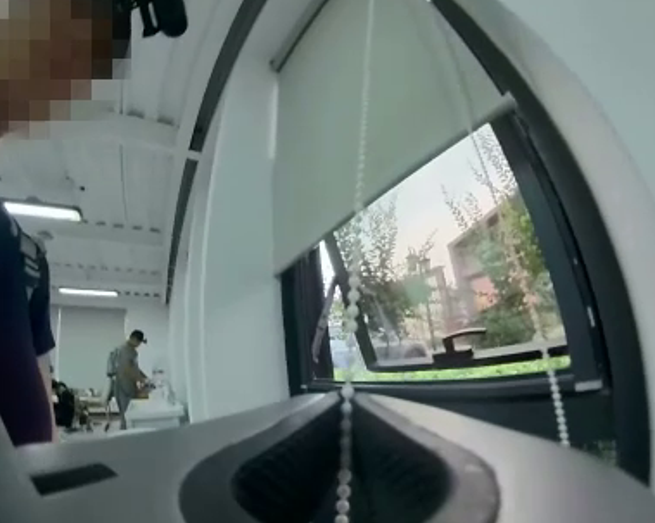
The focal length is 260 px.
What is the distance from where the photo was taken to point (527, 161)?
11.39 inches

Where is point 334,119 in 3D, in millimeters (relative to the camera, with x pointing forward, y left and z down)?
(682, -14, -398)

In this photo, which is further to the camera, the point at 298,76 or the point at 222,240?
the point at 298,76

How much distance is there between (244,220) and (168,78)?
4.670 ft

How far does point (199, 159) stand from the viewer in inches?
73.09

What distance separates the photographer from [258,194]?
2.876 feet

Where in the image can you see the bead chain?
(358, 168)

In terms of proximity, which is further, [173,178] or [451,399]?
[173,178]

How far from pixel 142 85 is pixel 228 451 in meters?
2.171

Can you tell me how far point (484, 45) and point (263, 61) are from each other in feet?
3.935

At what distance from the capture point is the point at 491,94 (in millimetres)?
315

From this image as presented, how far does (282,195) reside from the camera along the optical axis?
858 millimetres

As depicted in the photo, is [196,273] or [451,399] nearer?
[451,399]

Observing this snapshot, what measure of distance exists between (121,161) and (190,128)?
904 millimetres

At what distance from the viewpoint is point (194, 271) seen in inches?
59.76

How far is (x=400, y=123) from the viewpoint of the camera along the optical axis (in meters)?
0.481

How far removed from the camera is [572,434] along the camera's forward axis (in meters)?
0.207

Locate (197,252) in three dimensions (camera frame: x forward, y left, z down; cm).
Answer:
(157.3, 81.8, -5.6)
